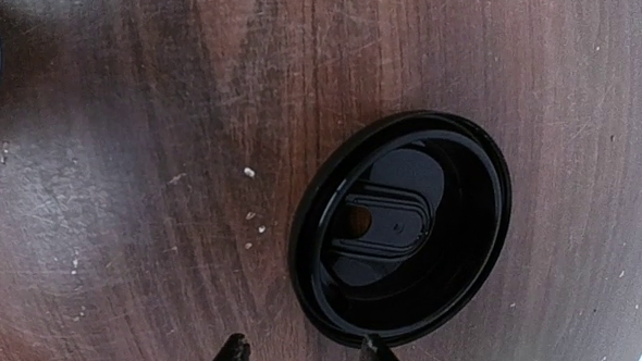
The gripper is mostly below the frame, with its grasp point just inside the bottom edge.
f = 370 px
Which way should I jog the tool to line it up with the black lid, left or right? right
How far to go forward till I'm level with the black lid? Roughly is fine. 2 inches
